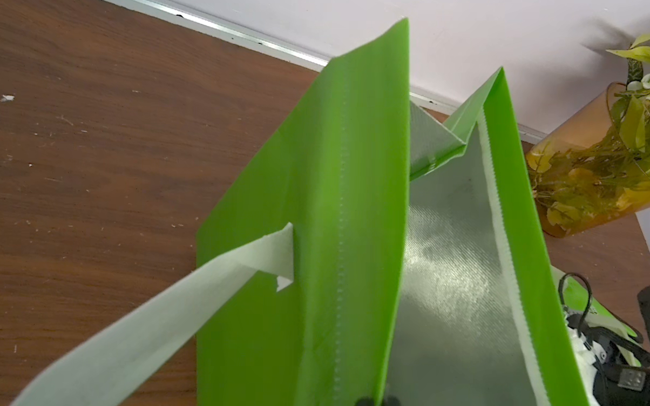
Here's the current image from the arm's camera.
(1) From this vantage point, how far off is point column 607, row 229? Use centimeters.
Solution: 60.4 cm
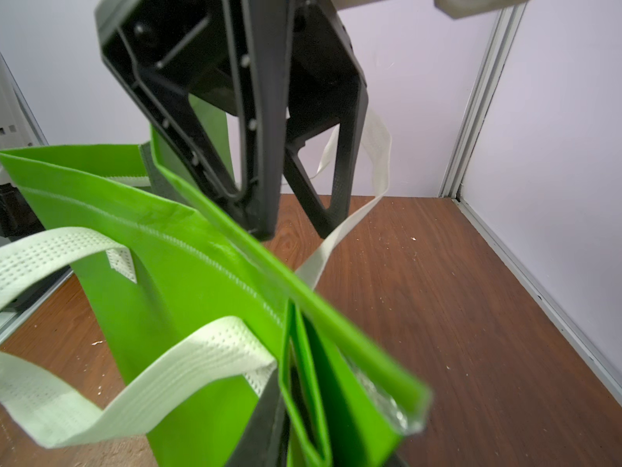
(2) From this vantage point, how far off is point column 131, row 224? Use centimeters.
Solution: 11.3 cm
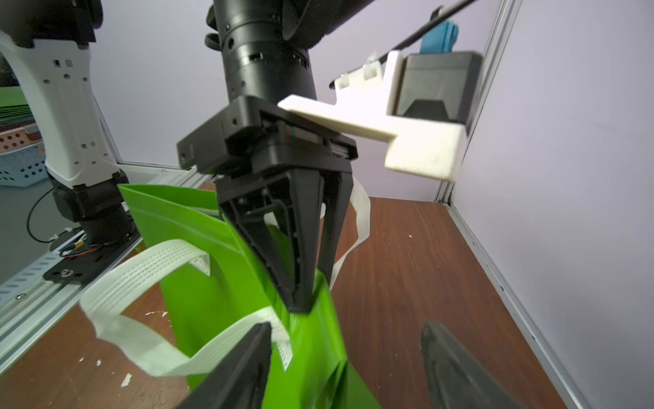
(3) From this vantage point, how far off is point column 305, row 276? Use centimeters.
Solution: 12.7 cm
